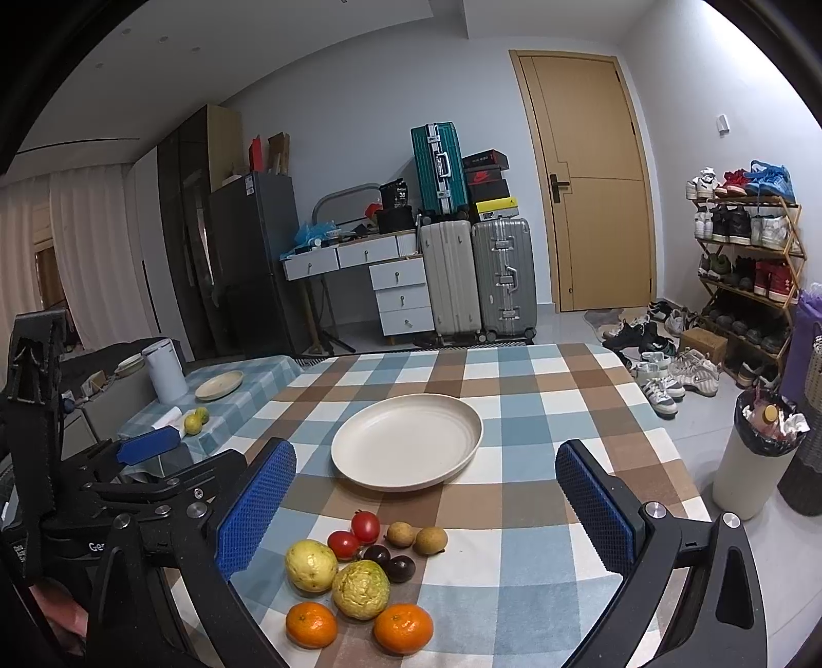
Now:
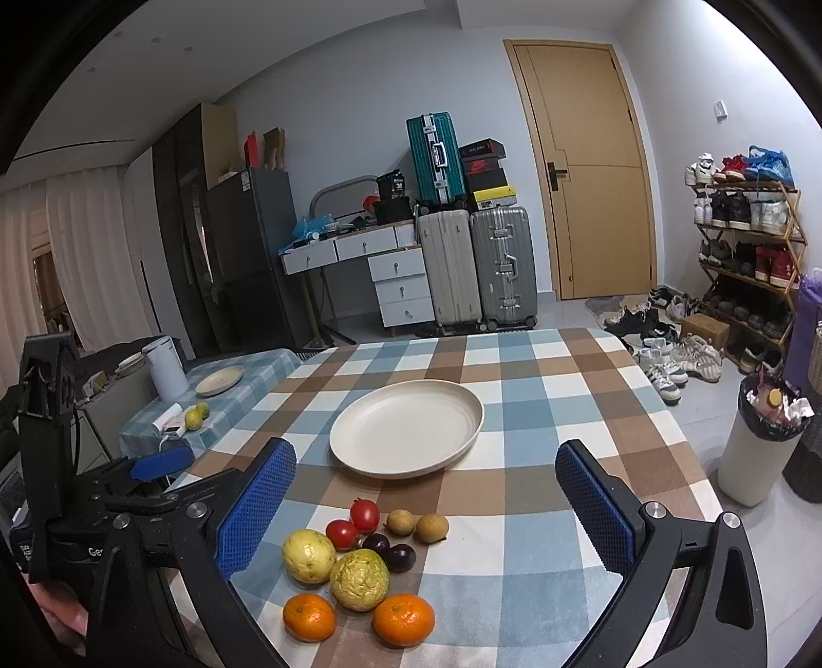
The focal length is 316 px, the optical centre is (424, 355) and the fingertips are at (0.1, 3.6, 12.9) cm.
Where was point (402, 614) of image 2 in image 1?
[402, 623]
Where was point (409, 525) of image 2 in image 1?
[408, 537]
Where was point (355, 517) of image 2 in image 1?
[356, 528]
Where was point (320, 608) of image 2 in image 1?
[322, 616]
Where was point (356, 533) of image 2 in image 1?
[357, 544]
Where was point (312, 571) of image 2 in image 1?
[314, 580]
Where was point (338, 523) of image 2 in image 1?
[339, 534]
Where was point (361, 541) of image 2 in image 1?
[362, 552]
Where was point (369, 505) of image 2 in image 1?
[369, 517]
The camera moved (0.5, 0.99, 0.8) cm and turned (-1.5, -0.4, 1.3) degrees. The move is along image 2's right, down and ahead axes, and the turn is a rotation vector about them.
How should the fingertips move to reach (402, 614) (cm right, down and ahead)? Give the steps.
In image 1: (402, 623)
Lens distortion: too large to triangulate
Estimated depth: about 15.9 cm
Right of the camera: about -1.5 cm
Down from the camera: about 17.5 cm
From the fingertips = (right, down, depth) - fingertips = (-1.5, 17.5, 15.9) - (0.1, 3.6, 12.9) = (-1.6, 13.9, 3.0) cm
Is that point where the fingertips would close? no
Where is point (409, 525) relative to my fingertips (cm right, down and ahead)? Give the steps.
In image 1: (408, 537)
Lens distortion: too large to triangulate
Estimated depth: about 25.9 cm
Right of the camera: about -1.4 cm
Down from the camera: about 15.6 cm
From the fingertips = (right, down, depth) - fingertips = (-1.4, 15.6, 25.9) - (0.1, 3.6, 12.9) = (-1.5, 12.0, 13.0) cm
Is that point where the fingertips would close? no
